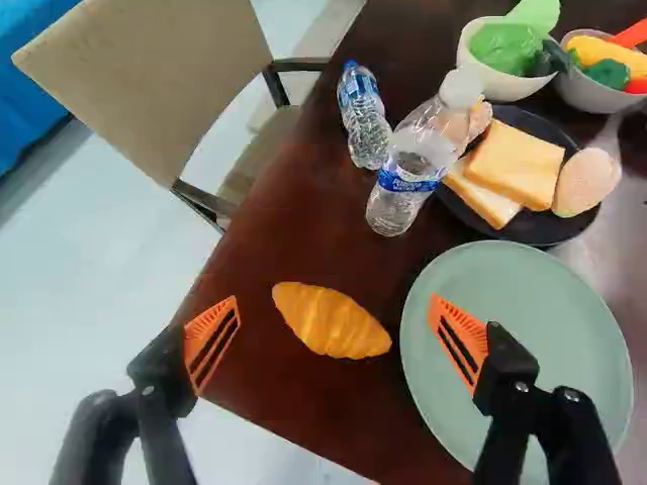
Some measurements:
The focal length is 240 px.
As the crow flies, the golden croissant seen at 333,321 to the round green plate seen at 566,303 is 288 mm.
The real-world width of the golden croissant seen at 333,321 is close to 67 mm.
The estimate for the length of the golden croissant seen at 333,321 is 130 mm.
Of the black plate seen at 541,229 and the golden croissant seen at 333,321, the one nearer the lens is the golden croissant.
